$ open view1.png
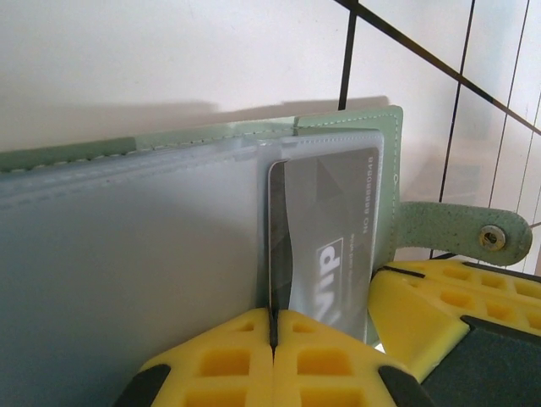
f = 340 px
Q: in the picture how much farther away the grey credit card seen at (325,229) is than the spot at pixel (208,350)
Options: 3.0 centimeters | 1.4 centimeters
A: 3.0 centimeters
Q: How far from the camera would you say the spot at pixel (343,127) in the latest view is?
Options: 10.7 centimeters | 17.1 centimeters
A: 10.7 centimeters
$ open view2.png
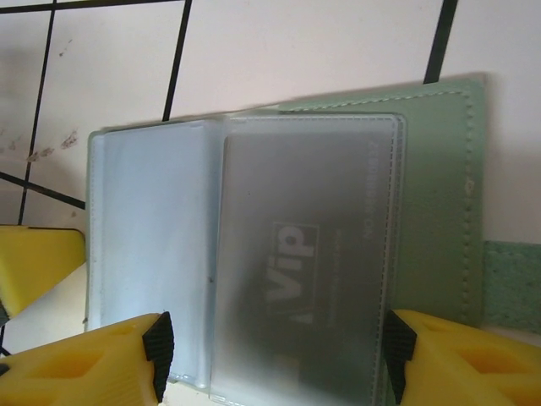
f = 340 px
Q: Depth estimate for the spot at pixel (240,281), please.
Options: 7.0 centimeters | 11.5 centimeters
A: 11.5 centimeters
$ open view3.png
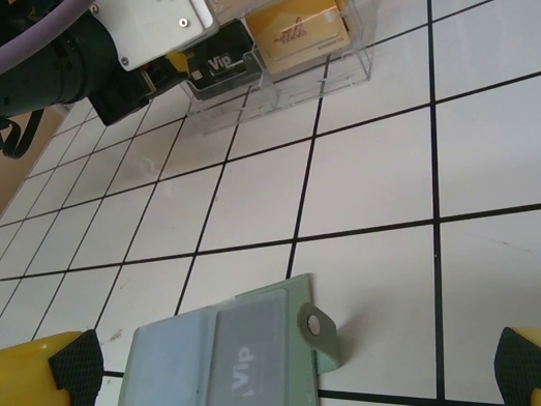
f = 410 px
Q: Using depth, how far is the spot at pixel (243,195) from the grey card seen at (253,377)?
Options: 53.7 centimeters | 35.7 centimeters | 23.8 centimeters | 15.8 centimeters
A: 15.8 centimeters
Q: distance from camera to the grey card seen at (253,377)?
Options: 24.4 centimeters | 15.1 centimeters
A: 24.4 centimeters
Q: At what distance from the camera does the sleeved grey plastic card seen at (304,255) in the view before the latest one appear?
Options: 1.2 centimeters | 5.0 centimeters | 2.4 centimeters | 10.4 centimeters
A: 10.4 centimeters
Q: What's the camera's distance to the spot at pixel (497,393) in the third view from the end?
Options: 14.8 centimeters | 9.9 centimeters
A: 9.9 centimeters
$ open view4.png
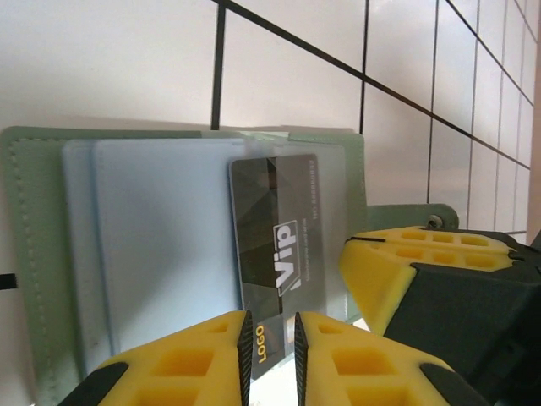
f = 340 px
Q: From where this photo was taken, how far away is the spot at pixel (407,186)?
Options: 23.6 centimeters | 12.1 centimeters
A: 23.6 centimeters
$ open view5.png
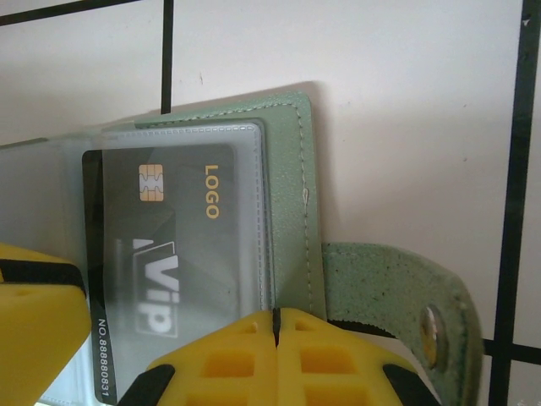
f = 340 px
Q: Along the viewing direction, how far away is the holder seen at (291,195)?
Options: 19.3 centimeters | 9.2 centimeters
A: 9.2 centimeters
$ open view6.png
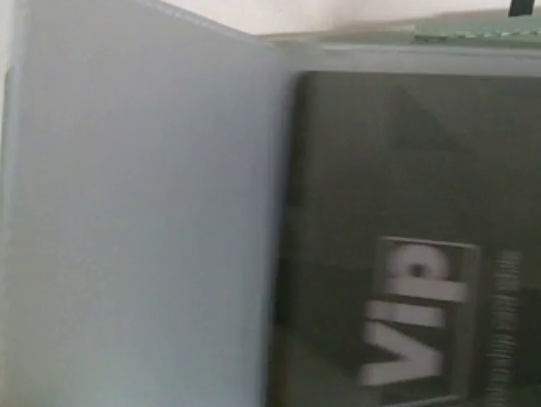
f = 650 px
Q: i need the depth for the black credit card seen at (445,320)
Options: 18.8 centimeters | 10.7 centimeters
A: 10.7 centimeters
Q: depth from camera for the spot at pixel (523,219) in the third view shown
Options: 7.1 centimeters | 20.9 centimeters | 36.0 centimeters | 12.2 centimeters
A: 20.9 centimeters
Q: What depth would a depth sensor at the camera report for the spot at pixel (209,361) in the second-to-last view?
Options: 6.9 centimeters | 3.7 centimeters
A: 6.9 centimeters
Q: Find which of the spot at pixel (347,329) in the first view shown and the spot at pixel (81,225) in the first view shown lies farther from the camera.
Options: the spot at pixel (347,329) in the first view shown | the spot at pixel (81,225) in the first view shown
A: the spot at pixel (347,329) in the first view shown
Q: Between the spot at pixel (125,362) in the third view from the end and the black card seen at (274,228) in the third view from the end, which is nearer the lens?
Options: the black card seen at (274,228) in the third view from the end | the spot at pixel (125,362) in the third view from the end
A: the spot at pixel (125,362) in the third view from the end
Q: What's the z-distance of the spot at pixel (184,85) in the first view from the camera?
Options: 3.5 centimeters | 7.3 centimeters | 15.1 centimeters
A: 7.3 centimeters
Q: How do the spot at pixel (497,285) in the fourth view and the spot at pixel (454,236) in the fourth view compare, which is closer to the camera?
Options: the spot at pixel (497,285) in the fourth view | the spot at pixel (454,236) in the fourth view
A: the spot at pixel (497,285) in the fourth view
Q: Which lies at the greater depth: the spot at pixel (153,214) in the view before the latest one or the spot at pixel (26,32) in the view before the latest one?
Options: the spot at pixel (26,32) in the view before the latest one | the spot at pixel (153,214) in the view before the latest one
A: the spot at pixel (26,32) in the view before the latest one
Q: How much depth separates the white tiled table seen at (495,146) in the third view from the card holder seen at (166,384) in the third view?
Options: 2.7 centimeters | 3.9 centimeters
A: 3.9 centimeters
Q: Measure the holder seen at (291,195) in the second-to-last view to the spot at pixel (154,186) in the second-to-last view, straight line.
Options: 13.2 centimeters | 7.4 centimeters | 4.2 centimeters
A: 4.2 centimeters
